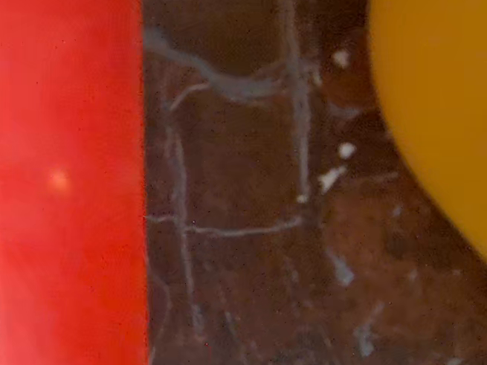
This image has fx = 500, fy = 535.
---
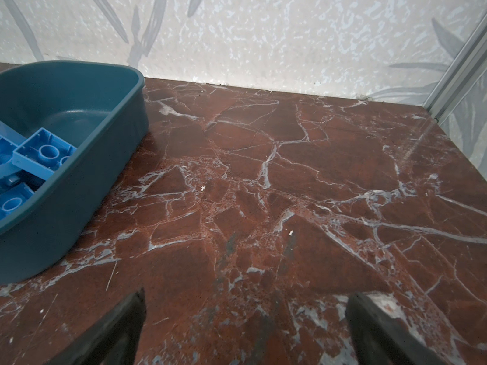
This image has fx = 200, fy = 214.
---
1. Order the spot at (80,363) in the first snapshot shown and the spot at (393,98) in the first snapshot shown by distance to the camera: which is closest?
the spot at (80,363) in the first snapshot shown
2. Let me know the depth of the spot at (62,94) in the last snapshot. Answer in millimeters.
278 mm
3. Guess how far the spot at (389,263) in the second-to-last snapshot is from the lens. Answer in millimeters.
109 mm
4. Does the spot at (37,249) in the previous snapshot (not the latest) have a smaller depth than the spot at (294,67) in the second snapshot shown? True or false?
true
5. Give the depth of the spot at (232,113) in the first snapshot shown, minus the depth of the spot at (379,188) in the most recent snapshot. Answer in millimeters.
-138 mm
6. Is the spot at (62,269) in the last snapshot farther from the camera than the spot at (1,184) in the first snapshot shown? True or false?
true
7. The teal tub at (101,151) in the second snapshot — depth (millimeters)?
178 mm
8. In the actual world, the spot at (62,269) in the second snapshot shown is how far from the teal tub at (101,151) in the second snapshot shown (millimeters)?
94 mm
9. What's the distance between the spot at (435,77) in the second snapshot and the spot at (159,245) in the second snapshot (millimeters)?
525 mm
